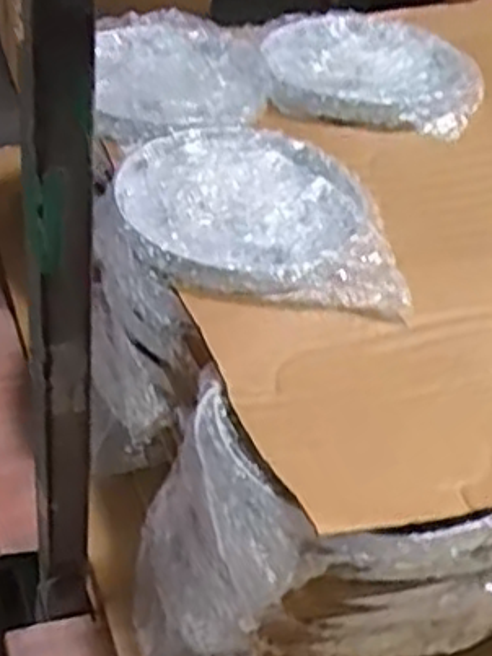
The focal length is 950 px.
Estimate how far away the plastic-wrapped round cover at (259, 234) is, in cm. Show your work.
Endpoints: (112, 192), (385, 232)
Actual span ≈ 15.1 cm
Span in pixels = √((385 - 112)² + (232 - 192)²) = 276 px
Distance from the camera = focal length · actual span / span in pixels = 950 · 15.1 / 276 = 52.0 cm
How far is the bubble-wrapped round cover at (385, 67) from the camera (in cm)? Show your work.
Endpoints: (261, 53), (483, 88)
Actual span ≈ 15.0 cm
Span in pixels = √((483 - 261)² + (88 - 53)²) = 225 px
Distance from the camera = focal length · actual span / span in pixels = 950 · 15.0 / 225 = 63.3 cm
